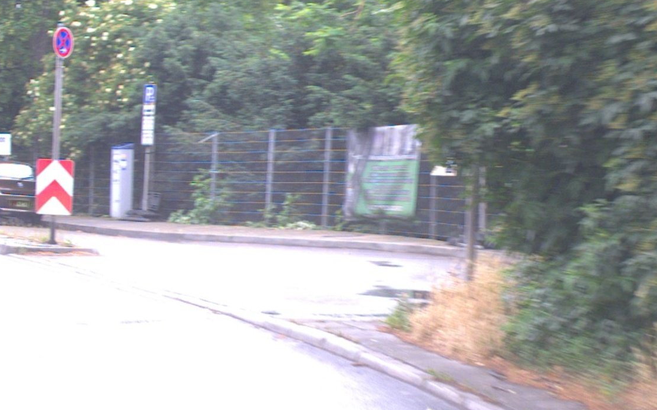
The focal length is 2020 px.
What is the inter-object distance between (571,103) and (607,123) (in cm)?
34

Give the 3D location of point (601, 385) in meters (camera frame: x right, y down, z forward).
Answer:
(1.58, 1.04, 11.68)

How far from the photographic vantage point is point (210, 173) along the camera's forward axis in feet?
146

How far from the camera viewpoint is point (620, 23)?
11.7m

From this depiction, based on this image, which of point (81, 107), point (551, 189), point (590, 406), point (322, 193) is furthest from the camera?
point (81, 107)

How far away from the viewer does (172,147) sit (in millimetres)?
45151

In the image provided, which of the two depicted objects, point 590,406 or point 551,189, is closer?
point 590,406

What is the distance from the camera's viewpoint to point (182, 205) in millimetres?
45777

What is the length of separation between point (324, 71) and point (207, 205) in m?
5.19

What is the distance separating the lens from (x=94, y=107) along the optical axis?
46715mm

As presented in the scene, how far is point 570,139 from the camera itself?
12.2 meters

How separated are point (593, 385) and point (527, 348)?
133 cm

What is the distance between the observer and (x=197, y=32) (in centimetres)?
4597

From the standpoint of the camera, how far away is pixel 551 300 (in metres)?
13.2

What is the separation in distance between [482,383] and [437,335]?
2.22m

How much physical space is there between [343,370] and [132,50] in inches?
1316

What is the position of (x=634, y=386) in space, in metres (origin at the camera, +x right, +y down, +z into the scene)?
(1.73, 1.02, 11.41)

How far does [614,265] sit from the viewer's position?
11.7 meters

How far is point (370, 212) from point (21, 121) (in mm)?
17491

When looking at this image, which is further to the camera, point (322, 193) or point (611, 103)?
point (322, 193)

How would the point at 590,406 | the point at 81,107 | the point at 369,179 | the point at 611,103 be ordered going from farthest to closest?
the point at 81,107
the point at 369,179
the point at 611,103
the point at 590,406

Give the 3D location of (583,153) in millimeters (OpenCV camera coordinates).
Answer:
(1543, -312, 12211)

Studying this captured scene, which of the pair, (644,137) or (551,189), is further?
(551,189)
